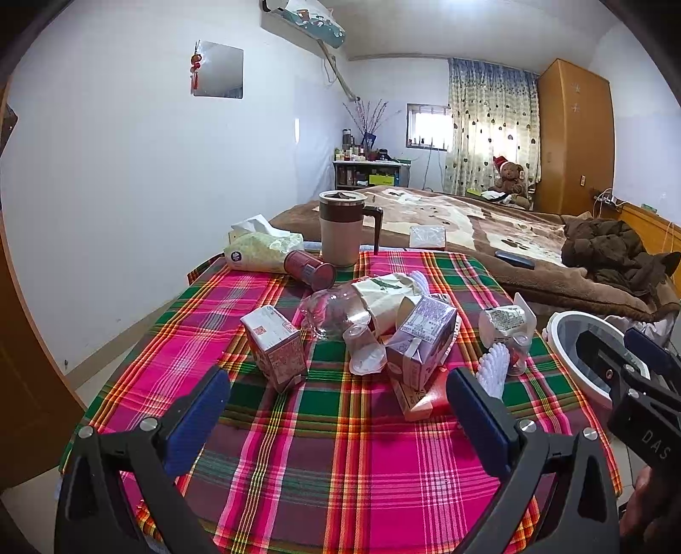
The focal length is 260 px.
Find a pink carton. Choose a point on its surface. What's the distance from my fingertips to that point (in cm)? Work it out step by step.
Where the fingertips would meet: pixel (336, 363), depth: about 13.1 cm
Pink carton: pixel (276, 347), depth: about 20.7 cm
Ahead = object depth - fingertip depth = 20.7 - 13.1 = 7.6 cm
Right of the fingertips: about -4.9 cm
Down from the fingertips: about 0.8 cm
Straight-line distance = sqrt(ahead^2 + right^2 + down^2) = sqrt(7.6^2 + (-4.9)^2 + 0.8^2) = 9.1 cm
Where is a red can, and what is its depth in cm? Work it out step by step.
Position in the image: (309, 268)
Opposite edges: (303, 282), (316, 258)
Apparent span = sqrt((316 - 303)^2 + (282 - 258)^2) = 27 px
Actual span: about 4.3 cm
Depth = focal length * actual span / apparent span = 260 * 4.3 / 27 = 41.4 cm
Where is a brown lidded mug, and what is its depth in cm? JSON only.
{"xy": [342, 229], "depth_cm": 46.2}
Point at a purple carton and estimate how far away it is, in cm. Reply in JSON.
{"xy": [426, 341], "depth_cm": 20.1}
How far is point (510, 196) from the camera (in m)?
1.999
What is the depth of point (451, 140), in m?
2.183
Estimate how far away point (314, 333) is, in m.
0.322
